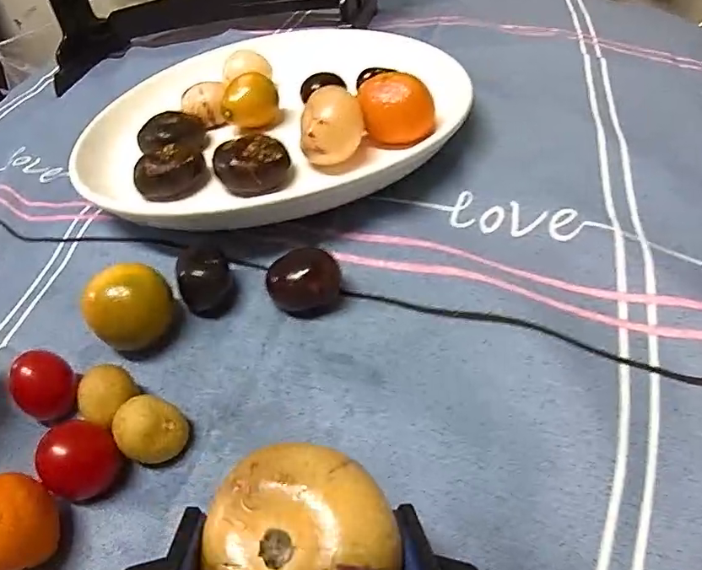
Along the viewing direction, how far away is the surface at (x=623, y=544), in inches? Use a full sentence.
From where the picture was taken, the surface at (x=623, y=544) is about 5.4 inches away.

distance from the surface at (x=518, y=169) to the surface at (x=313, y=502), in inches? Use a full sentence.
The distance separating the surface at (x=518, y=169) and the surface at (x=313, y=502) is roughly 9.2 inches.

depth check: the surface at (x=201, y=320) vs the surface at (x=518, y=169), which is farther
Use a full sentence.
Comparing the surface at (x=518, y=169) and the surface at (x=201, y=320), the more distant object is the surface at (x=518, y=169).

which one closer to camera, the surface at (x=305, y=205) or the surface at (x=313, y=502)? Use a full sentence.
Comparing the surface at (x=305, y=205) with the surface at (x=313, y=502), the nearer to the camera is the surface at (x=313, y=502).

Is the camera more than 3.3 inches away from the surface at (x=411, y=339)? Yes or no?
yes

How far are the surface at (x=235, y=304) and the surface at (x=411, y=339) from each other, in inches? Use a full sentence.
Measured in 3D, the distance from the surface at (x=235, y=304) to the surface at (x=411, y=339) is 3.2 inches.

